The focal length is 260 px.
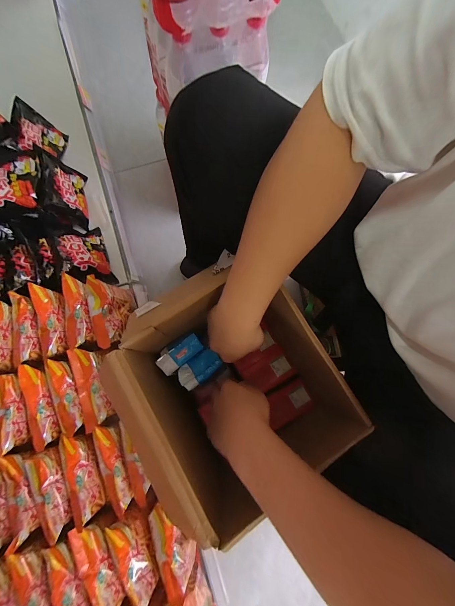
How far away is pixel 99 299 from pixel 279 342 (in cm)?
36.2

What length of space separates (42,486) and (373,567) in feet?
1.511

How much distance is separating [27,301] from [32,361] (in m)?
0.112

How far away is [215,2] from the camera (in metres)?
0.346

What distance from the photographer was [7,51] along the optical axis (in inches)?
31.50

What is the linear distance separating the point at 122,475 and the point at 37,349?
26.9 cm

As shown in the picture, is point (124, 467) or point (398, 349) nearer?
point (398, 349)

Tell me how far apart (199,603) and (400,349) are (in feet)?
1.697

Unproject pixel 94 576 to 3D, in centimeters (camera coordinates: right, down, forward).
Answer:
(-19.6, 40.4, 38.7)

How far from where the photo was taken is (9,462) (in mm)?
424

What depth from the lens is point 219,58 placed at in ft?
1.380

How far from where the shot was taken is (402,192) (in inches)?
10.71

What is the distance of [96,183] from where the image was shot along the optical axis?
674 millimetres

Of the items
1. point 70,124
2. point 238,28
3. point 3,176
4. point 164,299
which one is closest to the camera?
point 238,28

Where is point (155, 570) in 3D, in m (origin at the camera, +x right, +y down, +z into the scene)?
(-0.114, 0.427, 0.419)

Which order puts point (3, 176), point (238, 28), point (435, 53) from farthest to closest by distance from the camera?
point (3, 176), point (238, 28), point (435, 53)

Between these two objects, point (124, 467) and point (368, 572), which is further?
point (124, 467)

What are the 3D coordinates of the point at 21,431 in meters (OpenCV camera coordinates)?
(-0.347, 0.216, 0.442)

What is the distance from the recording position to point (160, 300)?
0.730m

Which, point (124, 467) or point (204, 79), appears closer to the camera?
point (204, 79)

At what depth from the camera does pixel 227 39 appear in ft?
1.312

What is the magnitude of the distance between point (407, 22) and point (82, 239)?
608 millimetres

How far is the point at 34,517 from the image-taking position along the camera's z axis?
41.9 cm
